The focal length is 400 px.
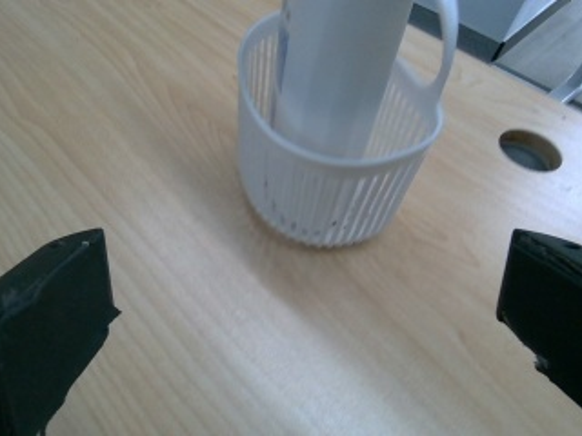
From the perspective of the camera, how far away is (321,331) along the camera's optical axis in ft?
0.745

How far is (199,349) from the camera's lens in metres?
0.214

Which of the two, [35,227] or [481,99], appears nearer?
[35,227]

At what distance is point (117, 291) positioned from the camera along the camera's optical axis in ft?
0.750

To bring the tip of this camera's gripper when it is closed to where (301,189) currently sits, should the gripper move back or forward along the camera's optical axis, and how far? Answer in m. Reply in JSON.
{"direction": "forward", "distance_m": 0.102}

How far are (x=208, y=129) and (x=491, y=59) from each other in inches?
60.92

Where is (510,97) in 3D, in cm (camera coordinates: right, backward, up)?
(20.2, -37.6, 11.2)

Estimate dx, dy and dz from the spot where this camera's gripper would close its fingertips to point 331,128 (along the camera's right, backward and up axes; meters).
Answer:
(0.018, -0.086, 0.051)

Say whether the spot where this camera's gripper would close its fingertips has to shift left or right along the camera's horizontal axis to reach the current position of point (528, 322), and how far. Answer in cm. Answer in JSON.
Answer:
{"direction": "right", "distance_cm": 4.4}

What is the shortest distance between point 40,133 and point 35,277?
0.290m

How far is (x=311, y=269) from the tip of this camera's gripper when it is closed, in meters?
0.140

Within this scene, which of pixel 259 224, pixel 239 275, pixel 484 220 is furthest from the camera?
pixel 484 220

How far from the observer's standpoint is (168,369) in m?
0.206

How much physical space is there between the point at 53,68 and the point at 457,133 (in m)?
0.360

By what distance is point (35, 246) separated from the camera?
0.790ft

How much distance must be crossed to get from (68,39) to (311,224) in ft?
1.058

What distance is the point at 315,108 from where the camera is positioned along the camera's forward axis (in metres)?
0.193

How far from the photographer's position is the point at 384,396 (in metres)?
0.210

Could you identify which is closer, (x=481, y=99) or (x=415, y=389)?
(x=415, y=389)

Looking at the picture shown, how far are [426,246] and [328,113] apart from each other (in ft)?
0.414

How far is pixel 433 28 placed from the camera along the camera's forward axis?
1.567m

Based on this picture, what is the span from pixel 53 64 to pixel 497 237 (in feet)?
1.301

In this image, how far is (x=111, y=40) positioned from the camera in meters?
0.376

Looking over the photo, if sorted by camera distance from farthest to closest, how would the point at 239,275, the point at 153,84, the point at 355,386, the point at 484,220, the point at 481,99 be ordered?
1. the point at 481,99
2. the point at 153,84
3. the point at 484,220
4. the point at 239,275
5. the point at 355,386

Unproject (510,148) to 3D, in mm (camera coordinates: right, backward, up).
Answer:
(187, -347, 60)

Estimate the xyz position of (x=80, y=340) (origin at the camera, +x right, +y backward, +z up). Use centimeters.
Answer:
(-3.9, -7.1, -2.3)

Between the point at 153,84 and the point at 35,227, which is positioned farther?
the point at 153,84
